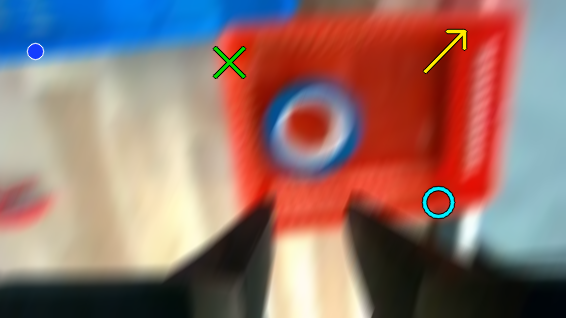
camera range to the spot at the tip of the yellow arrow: 0.173m
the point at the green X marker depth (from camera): 0.139m
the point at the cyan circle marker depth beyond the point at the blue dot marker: 0.039m
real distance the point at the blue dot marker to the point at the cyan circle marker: 0.223m
